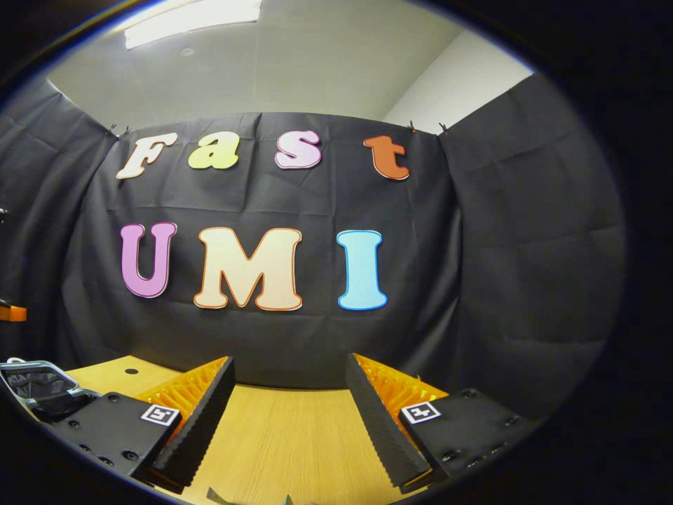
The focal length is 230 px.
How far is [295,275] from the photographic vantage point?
27.52 inches

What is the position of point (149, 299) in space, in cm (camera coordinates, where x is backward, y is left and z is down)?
(-55.8, 63.4, 18.8)

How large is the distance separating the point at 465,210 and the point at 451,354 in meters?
0.689

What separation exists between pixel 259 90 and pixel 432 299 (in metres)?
2.530

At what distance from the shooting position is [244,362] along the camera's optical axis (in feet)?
2.014

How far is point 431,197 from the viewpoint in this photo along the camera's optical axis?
0.886 meters

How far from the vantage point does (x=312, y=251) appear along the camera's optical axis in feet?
2.403

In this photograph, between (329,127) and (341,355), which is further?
(329,127)

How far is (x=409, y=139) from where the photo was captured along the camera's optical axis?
97.7cm

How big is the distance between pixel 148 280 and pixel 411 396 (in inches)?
32.87

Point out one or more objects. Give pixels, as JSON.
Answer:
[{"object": "suitcase", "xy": [37, 382]}]

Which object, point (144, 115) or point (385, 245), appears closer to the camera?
point (385, 245)

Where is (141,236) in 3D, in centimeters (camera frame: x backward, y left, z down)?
(-59.3, 70.5, -7.7)

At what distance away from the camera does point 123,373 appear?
392mm

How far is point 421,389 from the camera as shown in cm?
9.7

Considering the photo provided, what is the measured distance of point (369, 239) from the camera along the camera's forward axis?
2.566 feet

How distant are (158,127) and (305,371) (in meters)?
1.518

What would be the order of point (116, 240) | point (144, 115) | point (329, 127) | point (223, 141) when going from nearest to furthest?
point (116, 240)
point (223, 141)
point (329, 127)
point (144, 115)
